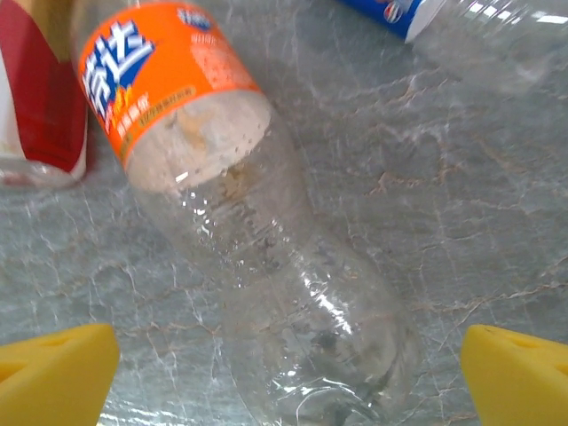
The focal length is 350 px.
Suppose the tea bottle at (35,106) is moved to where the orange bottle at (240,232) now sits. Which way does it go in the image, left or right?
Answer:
Right
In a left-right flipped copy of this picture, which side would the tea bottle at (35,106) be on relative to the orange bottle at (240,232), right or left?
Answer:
Right
